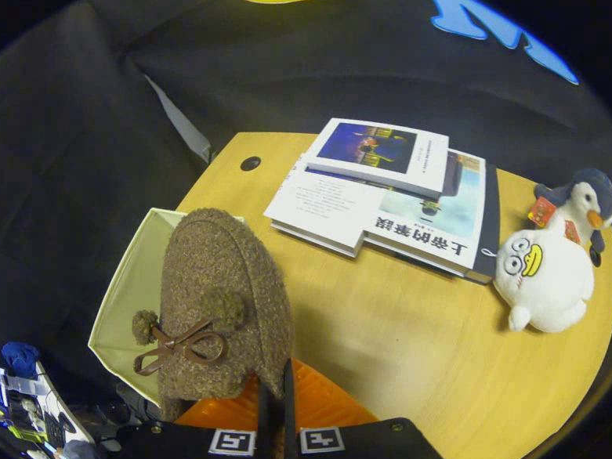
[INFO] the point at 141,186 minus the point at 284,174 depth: 10.8 in
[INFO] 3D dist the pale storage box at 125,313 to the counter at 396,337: 17.5 in
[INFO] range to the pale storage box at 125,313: 13.1 in
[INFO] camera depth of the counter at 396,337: 13.5 in
